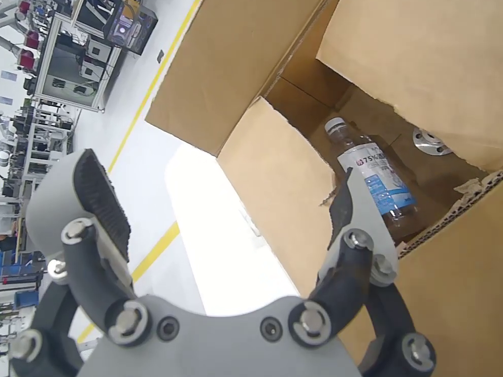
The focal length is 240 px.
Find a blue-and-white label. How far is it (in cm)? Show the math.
Location: (388, 190)
Edges: (354, 147), (396, 208)
Apparent span = sqrt((396 - 354)^2 + (208 - 147)^2) = 74 px
Actual span ≈ 9.1 cm
Distance from the camera = focal length * actual span / apparent span = 240 * 9.1 / 74 = 29.5 cm
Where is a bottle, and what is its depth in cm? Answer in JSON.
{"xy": [354, 149], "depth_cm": 32.5}
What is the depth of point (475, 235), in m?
0.14
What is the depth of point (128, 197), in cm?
245.1
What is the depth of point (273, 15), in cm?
28.1
